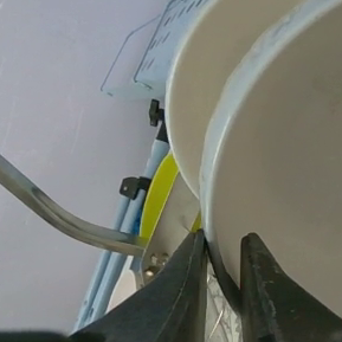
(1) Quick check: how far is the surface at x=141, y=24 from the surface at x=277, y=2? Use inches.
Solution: They're about 27.3 in apart.
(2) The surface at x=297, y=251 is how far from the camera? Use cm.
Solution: Maybe 16.8 cm.
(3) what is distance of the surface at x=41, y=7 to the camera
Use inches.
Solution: The surface at x=41, y=7 sits about 31.8 in away.
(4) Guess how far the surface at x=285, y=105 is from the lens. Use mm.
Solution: The depth is 152 mm.
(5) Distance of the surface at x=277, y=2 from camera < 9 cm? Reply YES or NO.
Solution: NO
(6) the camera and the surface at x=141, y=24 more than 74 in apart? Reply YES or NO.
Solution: NO
